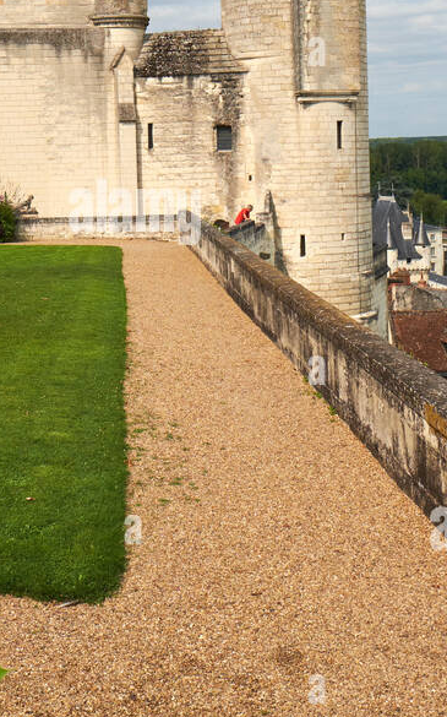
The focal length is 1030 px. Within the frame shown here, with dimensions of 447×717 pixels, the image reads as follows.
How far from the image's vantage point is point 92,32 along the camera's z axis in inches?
1180

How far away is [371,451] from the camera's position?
8.99m

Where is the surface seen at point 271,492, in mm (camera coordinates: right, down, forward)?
(352, 1005, 8007)

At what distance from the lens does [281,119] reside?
95.0ft

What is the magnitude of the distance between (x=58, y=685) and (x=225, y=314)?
35.9 ft

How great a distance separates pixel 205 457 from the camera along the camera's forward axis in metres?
8.80

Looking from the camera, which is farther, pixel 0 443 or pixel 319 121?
pixel 319 121

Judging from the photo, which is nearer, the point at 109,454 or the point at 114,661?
the point at 114,661

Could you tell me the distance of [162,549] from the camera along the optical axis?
6.88 m

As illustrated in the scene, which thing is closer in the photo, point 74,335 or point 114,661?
point 114,661

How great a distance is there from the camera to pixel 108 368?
11827 mm

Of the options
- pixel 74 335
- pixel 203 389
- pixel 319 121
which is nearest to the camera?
pixel 203 389

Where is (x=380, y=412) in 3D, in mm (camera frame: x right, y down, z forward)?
(1278, 429, 8675)

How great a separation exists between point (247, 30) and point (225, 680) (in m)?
25.9

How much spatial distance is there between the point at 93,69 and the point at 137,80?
149cm

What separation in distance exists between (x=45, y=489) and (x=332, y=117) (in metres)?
23.2

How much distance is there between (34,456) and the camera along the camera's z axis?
28.0 feet

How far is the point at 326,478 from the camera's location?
834cm

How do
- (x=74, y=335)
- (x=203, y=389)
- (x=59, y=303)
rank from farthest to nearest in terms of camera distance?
1. (x=59, y=303)
2. (x=74, y=335)
3. (x=203, y=389)

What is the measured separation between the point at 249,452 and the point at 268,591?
2.72m

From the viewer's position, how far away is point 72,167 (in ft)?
100

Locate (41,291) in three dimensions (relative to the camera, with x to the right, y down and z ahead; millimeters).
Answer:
(-3136, -1159, 17384)

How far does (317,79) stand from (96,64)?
670cm
